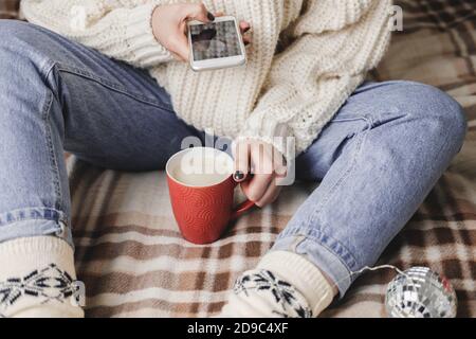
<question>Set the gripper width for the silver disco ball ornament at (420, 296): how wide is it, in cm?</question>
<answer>Around 8.0 cm across.</answer>
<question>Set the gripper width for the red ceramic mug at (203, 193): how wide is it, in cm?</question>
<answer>Around 8.7 cm across.</answer>
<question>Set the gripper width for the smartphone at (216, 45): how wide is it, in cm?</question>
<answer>Around 7.0 cm across.</answer>
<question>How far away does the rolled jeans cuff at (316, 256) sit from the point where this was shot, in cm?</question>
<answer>Looks like 113.7 cm.</answer>
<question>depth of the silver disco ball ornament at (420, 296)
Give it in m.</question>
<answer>About 1.102 m from the camera.</answer>
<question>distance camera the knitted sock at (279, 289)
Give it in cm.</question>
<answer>That's 109.8 cm.</answer>
